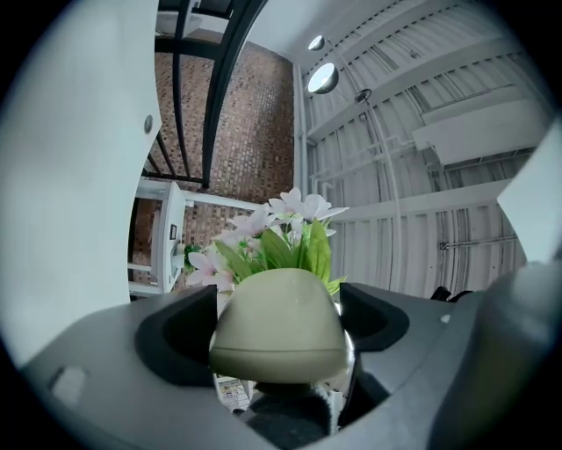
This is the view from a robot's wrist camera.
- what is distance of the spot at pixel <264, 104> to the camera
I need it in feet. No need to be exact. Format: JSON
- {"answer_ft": 7}
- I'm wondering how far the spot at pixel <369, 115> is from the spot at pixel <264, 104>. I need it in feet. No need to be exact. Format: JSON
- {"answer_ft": 7}
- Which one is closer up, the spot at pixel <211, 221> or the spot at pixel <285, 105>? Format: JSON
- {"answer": "spot at pixel <211, 221>"}
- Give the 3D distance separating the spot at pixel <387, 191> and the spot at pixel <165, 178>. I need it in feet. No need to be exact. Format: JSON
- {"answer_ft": 9}
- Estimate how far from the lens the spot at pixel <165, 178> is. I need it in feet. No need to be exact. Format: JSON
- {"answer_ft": 4}
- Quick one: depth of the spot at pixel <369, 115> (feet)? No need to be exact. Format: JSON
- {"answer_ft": 5}
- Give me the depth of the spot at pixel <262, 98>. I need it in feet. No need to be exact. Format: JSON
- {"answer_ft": 7}
